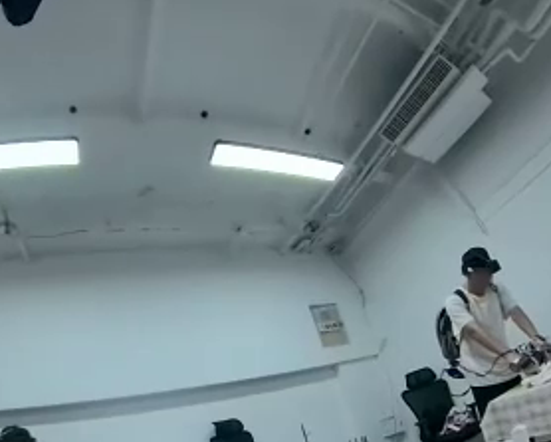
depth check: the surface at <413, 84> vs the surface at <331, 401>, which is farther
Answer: surface at <331, 401>
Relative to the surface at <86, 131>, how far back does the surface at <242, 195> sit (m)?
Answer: 1.18
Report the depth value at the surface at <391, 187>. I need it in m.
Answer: 3.69
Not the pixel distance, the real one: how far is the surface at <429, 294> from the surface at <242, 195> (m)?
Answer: 2.26
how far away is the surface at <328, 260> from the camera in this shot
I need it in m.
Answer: 4.17
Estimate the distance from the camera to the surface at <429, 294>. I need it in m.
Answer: 3.17
